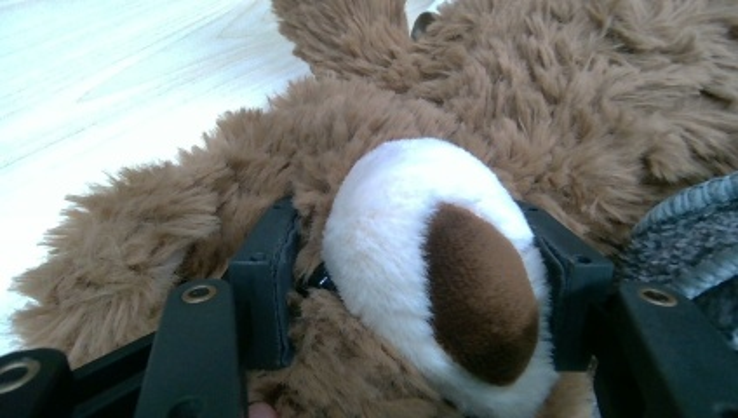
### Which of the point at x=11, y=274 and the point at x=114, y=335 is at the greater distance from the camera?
point at x=11, y=274

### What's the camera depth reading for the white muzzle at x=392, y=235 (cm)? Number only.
8.3

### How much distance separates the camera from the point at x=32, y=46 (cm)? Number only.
18.0

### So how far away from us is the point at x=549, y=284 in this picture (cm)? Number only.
8.0

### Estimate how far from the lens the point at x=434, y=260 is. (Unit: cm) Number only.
8.1

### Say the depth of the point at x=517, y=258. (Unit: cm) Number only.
8.0

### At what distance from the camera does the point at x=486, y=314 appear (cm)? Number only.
7.6

